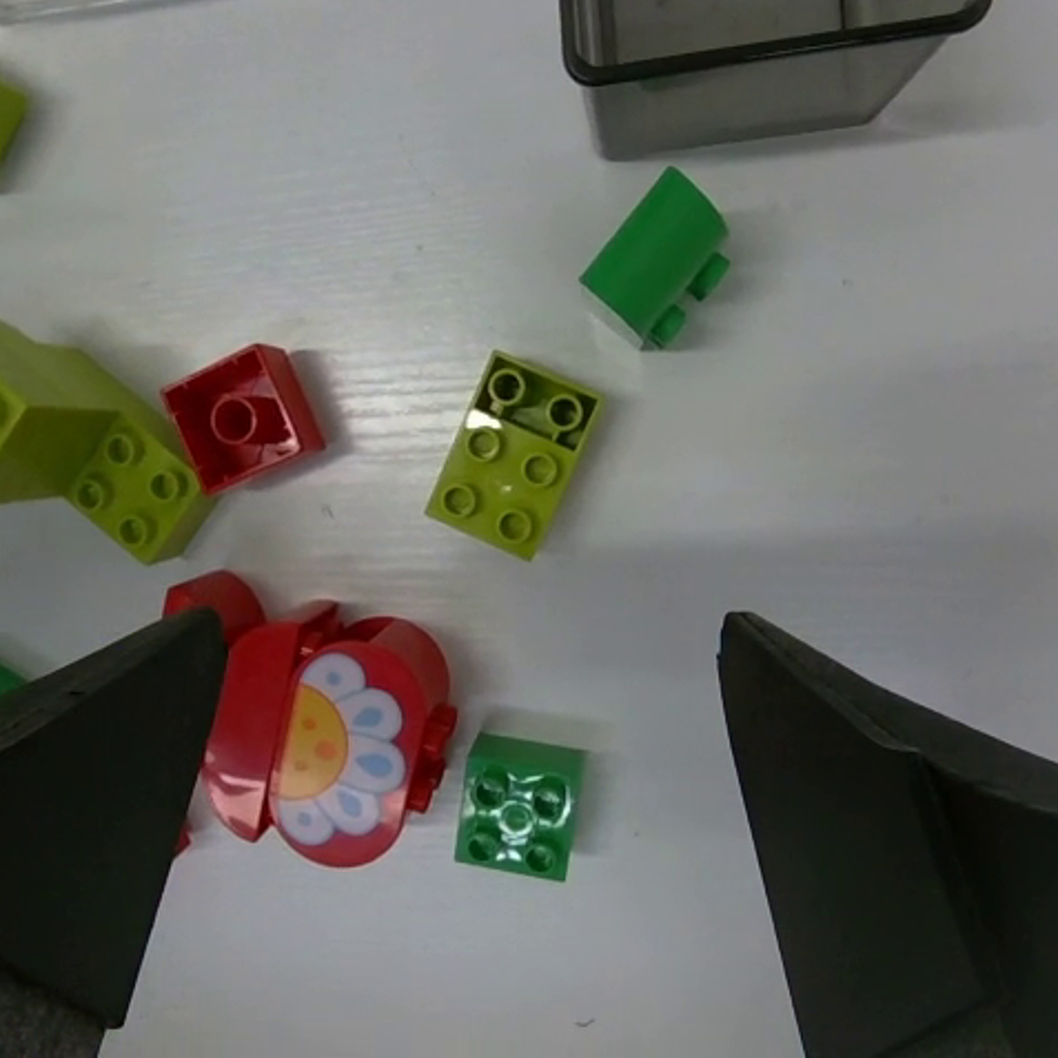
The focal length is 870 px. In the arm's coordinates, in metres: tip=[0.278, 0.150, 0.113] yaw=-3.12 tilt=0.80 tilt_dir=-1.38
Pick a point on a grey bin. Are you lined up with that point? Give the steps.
Grey bin: pixel (675, 69)
Going straight down, the gripper lands at: (545, 558)
Offset right in the picture ~ 0.033 m
Offset up in the picture ~ 0.105 m
Picture right, in the arm's axes = (cos(yaw), sin(yaw)) = (cos(-3.12), sin(-3.12)) = (-1.000, -0.022)
Picture up, in the arm's axes = (-sin(yaw), cos(yaw)) = (0.022, -1.000)
Move = offset right * picture right + offset up * picture up = 0.033 * (-1.000, -0.022) + 0.105 * (0.022, -1.000) = (-0.031, -0.106) m
New position = tip + move = (0.278, 0.150) + (-0.031, -0.106) = (0.247, 0.044) m
Distance to move = sqrt((-0.031)**2 + (-0.106)**2) = 0.110 m
Lined up (within 0.02 m)? 0.110 >= 0.02, so no
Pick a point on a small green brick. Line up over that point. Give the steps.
Small green brick: pixel (522, 781)
Going straight down, the gripper lands at: (545, 558)
Offset right in the picture ~ -0.004 m
Offset up in the picture ~ -0.058 m
Picture right, in the arm's axes = (cos(yaw), sin(yaw)) = (cos(-3.12), sin(-3.12)) = (-1.000, -0.022)
Picture up, in the arm's axes = (-sin(yaw), cos(yaw)) = (0.022, -1.000)
Move = offset right * picture right + offset up * picture up = -0.004 * (-1.000, -0.022) + (-0.058) * (0.022, -1.000) = (0.003, 0.058) m
New position = tip + move = (0.278, 0.150) + (0.003, 0.058) = (0.281, 0.208) m
Distance to move = sqrt(0.003**2 + 0.058**2) = 0.058 m
Already lined up (within 0.02 m)? 0.058 >= 0.02, so no
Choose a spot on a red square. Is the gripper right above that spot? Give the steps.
Red square: pixel (242, 413)
Going straight down, the gripper lands at: (545, 558)
Offset right in the picture ~ -0.082 m
Offset up in the picture ~ 0.041 m
Picture right, in the arm's axes = (cos(yaw), sin(yaw)) = (cos(-3.12), sin(-3.12)) = (-1.000, -0.022)
Picture up, in the arm's axes = (-sin(yaw), cos(yaw)) = (0.022, -1.000)
Move = offset right * picture right + offset up * picture up = -0.082 * (-1.000, -0.022) + 0.041 * (0.022, -1.000) = (0.083, -0.039) m
New position = tip + move = (0.278, 0.150) + (0.083, -0.039) = (0.361, 0.111) m
Distance to move = sqrt(0.083**2 + (-0.039)**2) = 0.092 m
Lined up (within 0.02 m)? 0.092 >= 0.02, so no
